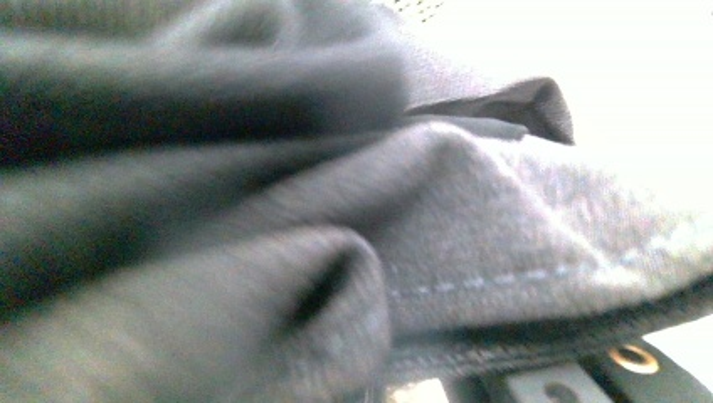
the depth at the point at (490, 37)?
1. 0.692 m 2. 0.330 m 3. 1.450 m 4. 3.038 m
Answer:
2.
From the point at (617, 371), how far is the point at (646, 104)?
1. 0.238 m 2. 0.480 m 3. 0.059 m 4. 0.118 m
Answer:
1.
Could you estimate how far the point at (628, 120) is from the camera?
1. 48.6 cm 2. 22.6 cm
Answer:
2.
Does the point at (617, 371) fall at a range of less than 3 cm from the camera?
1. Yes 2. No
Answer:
2.
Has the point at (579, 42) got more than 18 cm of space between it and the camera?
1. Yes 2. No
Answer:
1.
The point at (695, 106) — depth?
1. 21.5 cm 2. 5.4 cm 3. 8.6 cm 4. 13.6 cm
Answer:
1.
